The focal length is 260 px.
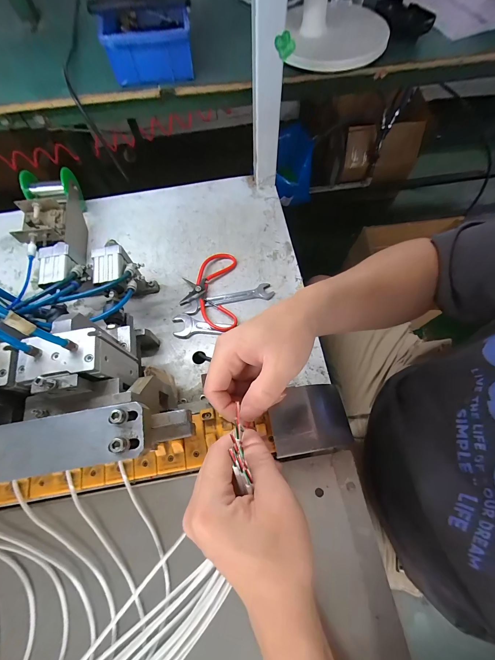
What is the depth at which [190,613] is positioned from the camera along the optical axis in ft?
0.656

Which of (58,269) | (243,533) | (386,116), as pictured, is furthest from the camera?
(386,116)

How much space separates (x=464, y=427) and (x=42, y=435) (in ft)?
1.202

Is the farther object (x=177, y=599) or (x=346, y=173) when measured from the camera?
(x=346, y=173)

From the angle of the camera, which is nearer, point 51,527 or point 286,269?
point 51,527

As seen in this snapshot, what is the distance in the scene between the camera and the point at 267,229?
0.533 m

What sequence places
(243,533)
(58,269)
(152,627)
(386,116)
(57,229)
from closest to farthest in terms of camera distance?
1. (243,533)
2. (152,627)
3. (58,269)
4. (57,229)
5. (386,116)

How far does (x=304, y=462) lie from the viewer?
251 millimetres

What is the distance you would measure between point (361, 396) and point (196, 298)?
1.153 feet

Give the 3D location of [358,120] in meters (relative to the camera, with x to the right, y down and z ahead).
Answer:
(0.505, -0.944, 1.284)

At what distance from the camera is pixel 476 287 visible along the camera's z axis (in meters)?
0.267

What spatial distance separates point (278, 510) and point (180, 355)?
318 mm

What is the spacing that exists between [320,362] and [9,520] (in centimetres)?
41.9

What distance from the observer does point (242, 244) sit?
1.697ft

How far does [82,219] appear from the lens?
546 mm

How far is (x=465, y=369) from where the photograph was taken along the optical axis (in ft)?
0.861

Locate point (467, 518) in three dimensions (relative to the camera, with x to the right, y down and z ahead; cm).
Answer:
(18.1, 15.6, 20.2)

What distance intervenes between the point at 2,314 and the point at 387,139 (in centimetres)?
179.7

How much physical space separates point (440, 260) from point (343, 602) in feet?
1.141

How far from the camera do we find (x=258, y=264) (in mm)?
501

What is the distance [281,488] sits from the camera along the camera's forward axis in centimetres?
16.1

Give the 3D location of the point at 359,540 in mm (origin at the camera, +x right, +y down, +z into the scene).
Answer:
(101, 189, 218)
